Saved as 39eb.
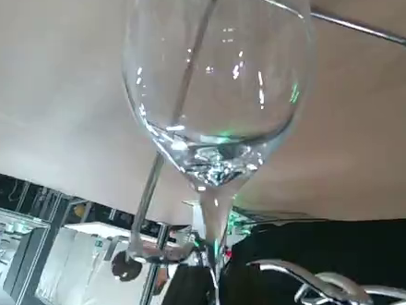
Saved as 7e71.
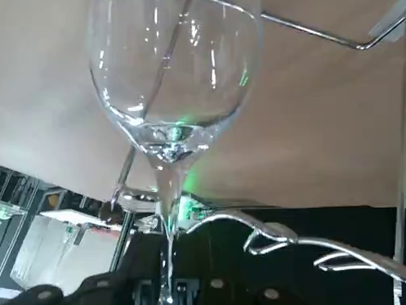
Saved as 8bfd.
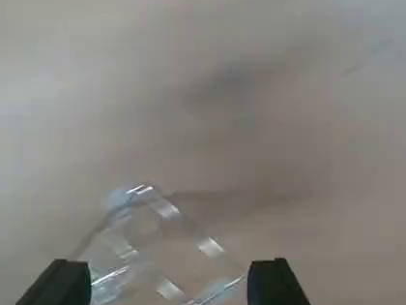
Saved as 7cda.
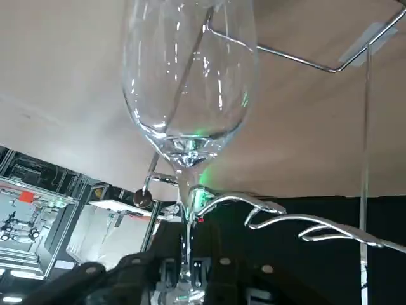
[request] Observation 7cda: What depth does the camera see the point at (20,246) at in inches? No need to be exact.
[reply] Approximately 181 inches
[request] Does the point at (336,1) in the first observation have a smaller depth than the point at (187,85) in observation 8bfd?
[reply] Yes
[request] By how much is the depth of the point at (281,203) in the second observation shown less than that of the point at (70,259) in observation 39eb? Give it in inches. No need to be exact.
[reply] 130 inches
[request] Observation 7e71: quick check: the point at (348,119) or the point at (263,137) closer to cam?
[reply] The point at (348,119)
